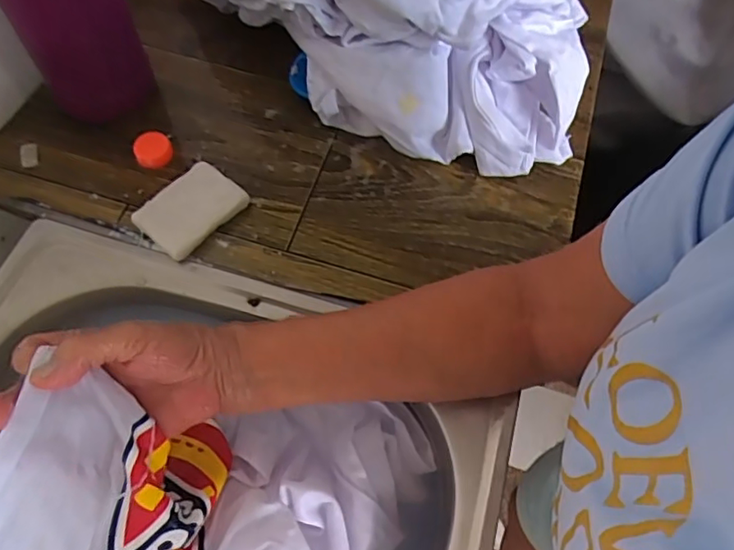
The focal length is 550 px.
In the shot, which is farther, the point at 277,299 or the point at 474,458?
the point at 277,299

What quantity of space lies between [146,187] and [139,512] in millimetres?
264

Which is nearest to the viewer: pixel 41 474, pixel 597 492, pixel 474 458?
pixel 597 492

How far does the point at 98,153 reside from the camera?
483 millimetres

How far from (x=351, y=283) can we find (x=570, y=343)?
0.174m

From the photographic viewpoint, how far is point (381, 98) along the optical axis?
0.450 metres

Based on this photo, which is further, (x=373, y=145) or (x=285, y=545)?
(x=373, y=145)

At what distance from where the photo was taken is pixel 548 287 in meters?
0.338

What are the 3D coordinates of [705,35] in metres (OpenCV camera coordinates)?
(0.595, -0.421, 0.973)

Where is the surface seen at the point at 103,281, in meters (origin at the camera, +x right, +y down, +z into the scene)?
(-0.204, 0.005, 0.429)

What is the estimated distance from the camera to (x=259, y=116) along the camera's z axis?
51.1 centimetres

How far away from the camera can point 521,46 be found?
43.9 cm

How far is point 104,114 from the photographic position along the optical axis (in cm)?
48.4

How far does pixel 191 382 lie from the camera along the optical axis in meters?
0.342

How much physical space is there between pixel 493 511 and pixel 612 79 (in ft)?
2.989

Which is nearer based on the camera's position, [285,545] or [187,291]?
[285,545]

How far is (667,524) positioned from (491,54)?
1.237 feet

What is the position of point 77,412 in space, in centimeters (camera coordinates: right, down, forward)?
(-16.2, 7.7, 31.0)

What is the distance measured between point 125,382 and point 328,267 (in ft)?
0.570

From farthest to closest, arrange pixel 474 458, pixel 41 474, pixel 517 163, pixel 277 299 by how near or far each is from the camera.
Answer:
1. pixel 517 163
2. pixel 277 299
3. pixel 474 458
4. pixel 41 474

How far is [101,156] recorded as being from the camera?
18.97 inches

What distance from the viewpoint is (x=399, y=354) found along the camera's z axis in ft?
1.170

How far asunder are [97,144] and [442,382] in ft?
1.194
